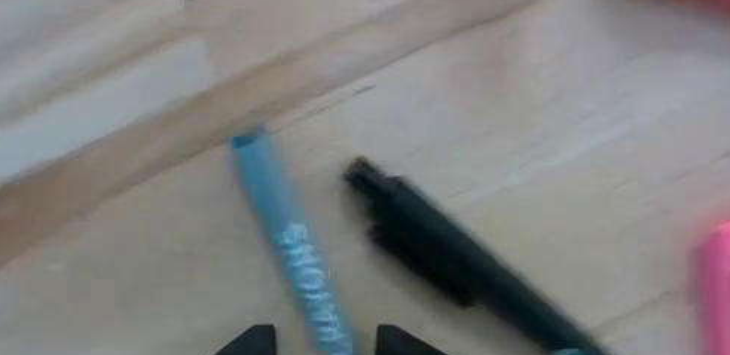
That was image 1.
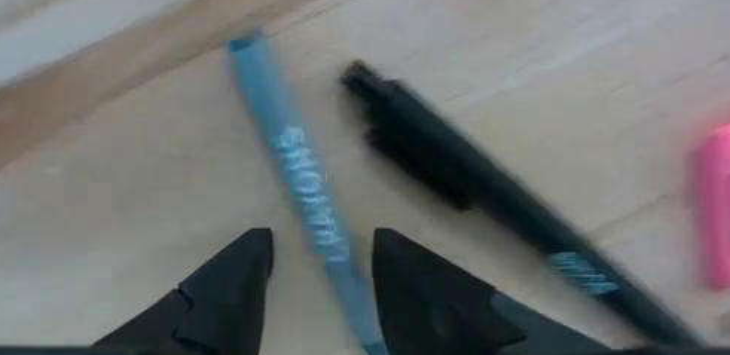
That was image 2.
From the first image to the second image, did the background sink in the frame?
no
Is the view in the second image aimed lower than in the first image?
yes
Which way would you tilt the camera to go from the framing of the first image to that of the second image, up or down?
down
